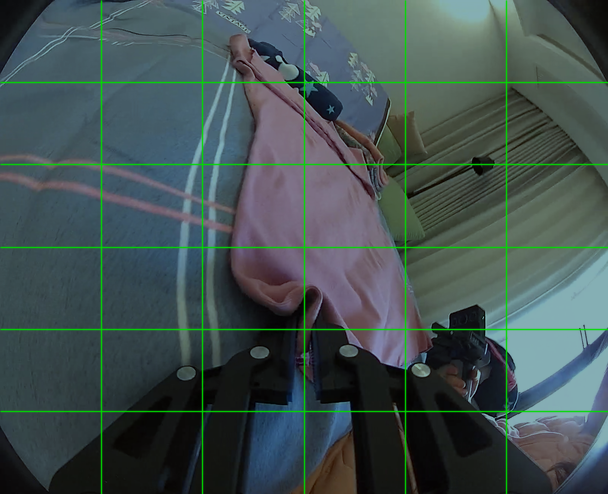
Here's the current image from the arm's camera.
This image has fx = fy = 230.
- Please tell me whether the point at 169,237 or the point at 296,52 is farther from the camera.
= point at 296,52
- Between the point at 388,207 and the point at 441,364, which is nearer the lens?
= point at 441,364
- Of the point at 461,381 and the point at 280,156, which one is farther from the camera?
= point at 461,381
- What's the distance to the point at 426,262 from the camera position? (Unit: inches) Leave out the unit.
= 55.9
